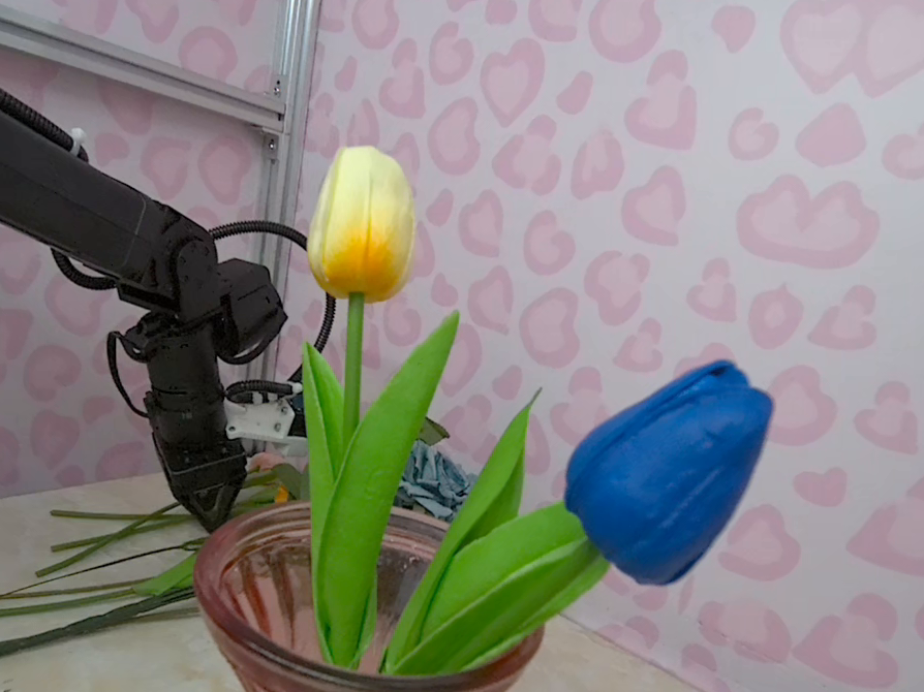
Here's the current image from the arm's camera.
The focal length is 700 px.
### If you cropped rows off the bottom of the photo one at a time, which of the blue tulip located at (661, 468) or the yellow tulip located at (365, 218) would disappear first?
the blue tulip

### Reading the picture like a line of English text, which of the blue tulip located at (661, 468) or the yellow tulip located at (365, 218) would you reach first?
the yellow tulip

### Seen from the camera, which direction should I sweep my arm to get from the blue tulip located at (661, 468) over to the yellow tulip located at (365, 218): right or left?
left

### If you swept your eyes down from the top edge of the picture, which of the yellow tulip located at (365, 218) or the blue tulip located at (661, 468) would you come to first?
the yellow tulip

